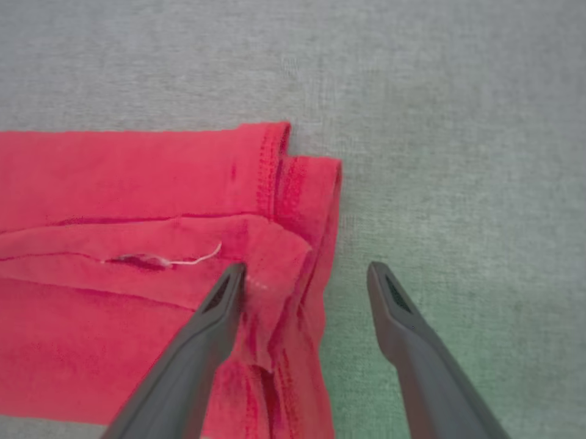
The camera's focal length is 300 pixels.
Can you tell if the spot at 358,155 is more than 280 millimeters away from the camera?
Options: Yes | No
No
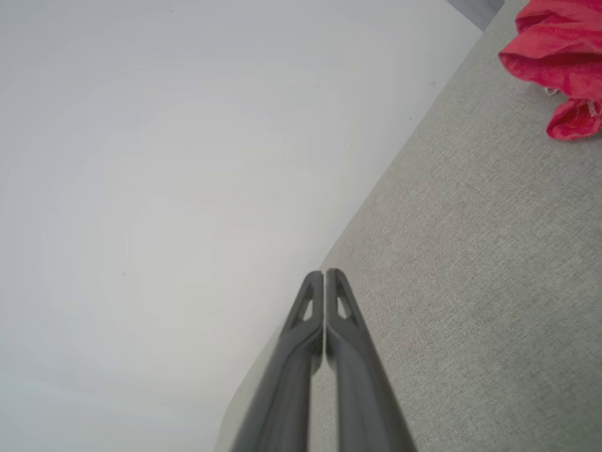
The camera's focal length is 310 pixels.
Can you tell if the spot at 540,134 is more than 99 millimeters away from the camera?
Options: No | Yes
Yes
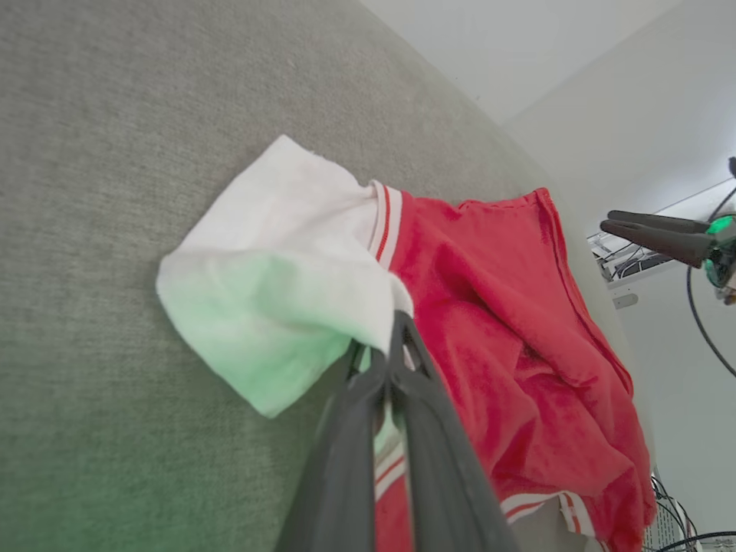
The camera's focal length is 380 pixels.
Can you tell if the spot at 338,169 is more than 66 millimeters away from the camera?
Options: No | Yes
Yes
